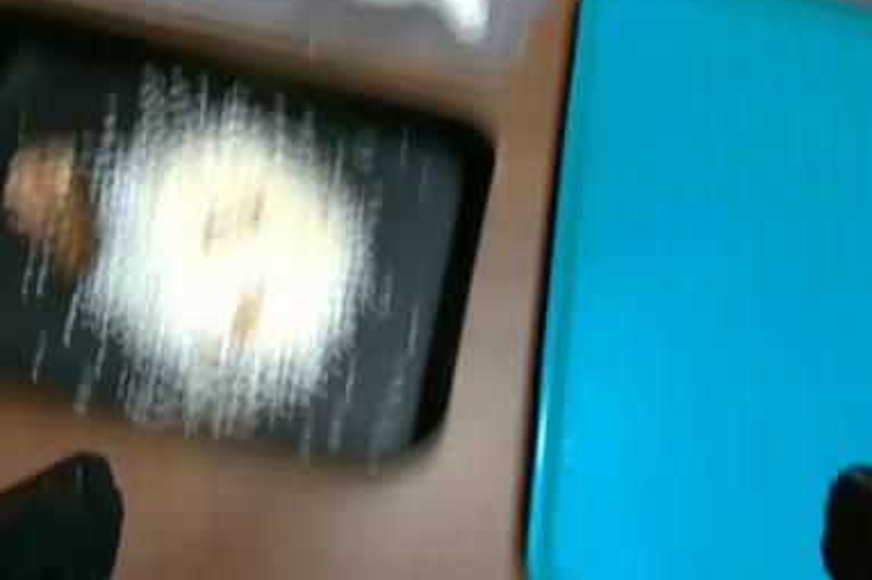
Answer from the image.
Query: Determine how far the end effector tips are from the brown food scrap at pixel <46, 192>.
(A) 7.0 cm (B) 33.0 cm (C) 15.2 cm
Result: B
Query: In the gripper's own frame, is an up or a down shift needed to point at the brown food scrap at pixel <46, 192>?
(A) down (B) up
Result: A
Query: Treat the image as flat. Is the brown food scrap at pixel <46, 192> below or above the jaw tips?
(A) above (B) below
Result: A
